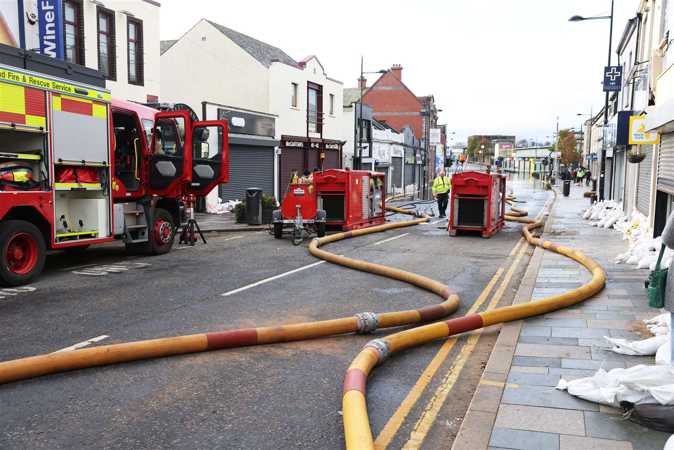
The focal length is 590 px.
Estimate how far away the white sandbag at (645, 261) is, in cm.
1052.3
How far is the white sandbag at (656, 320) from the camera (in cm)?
646.3
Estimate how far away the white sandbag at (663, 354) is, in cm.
516.4
